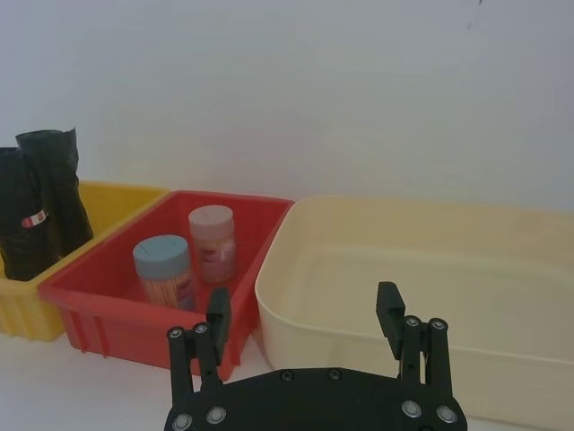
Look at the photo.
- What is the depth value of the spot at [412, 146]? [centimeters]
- 47.9 cm
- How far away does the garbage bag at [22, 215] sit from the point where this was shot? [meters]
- 0.356 m
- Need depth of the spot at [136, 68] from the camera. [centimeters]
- 51.5 cm
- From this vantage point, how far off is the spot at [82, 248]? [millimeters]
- 358 mm
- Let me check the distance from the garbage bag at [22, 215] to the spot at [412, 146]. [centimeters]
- 46.4 cm
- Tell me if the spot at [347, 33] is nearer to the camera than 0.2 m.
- no
